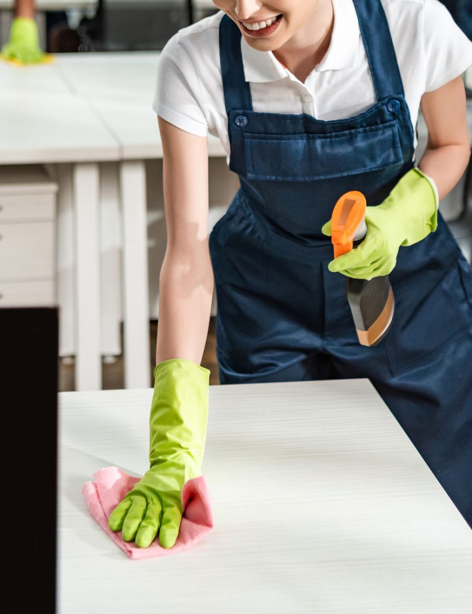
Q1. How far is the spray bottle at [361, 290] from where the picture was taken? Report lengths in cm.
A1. Its depth is about 209.9 cm.

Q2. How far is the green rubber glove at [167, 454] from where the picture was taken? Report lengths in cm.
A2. Its depth is about 195.0 cm.

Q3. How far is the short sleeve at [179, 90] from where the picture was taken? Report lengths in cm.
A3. Its depth is about 219.6 cm.

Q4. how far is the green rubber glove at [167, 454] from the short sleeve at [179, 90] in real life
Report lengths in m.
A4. Best guess: 0.618 m.

